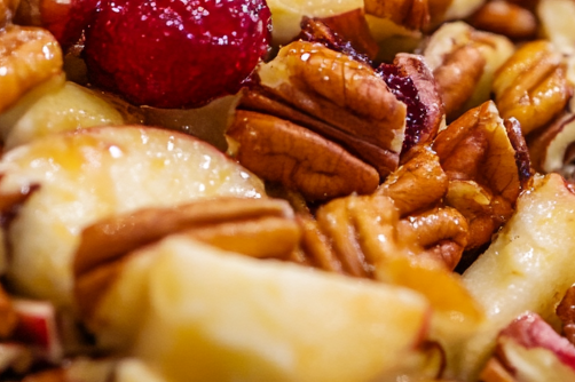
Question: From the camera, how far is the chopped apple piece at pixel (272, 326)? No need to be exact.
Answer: 138 mm.

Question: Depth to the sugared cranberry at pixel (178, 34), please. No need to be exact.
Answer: 161 mm.

